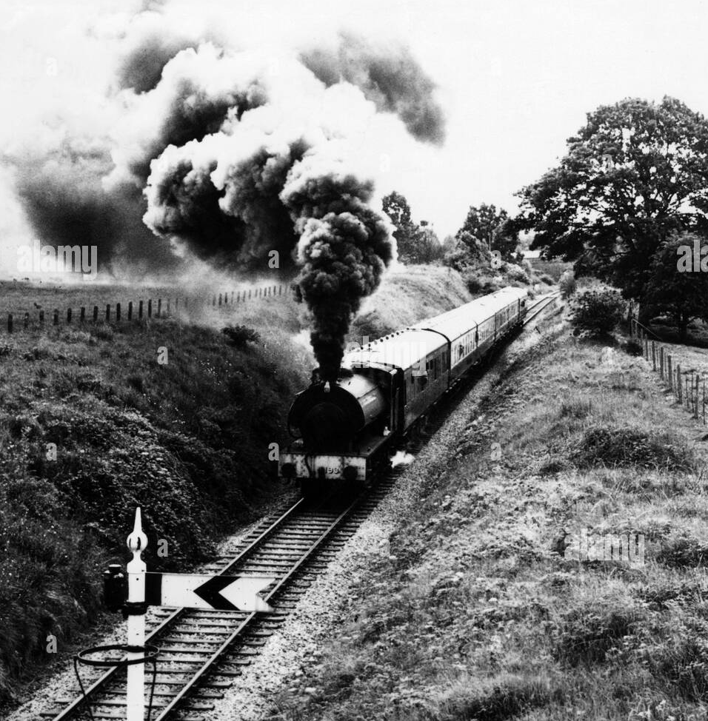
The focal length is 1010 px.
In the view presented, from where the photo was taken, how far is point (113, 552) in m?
17.3

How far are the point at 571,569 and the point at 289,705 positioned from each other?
4235 millimetres

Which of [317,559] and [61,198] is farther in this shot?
[61,198]

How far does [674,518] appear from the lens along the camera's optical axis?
15240mm

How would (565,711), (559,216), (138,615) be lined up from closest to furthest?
1. (138,615)
2. (565,711)
3. (559,216)

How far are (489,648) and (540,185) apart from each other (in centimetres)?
3774

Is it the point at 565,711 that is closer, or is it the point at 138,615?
the point at 138,615

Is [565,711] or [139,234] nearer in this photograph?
[565,711]

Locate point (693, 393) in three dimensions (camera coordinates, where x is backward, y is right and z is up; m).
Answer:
(-28.35, 9.63, -0.93)

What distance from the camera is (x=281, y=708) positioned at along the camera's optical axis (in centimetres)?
1212

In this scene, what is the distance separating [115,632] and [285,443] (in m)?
11.7

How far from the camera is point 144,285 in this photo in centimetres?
3992

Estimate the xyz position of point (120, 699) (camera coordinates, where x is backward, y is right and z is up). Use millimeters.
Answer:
(-12485, -2891, -4204)

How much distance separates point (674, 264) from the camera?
42.4 meters

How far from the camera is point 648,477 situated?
18.1 meters

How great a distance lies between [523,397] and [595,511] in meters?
13.9

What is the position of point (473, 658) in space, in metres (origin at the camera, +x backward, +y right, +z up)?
(-11.11, 1.33, -3.32)

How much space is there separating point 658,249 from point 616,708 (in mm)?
37415

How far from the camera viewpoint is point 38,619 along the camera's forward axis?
14.1 meters

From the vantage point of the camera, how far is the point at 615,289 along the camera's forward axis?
46543 millimetres

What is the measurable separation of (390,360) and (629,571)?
37.9ft

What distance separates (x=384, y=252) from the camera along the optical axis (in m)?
22.9

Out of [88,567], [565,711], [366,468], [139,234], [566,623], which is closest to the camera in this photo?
[565,711]
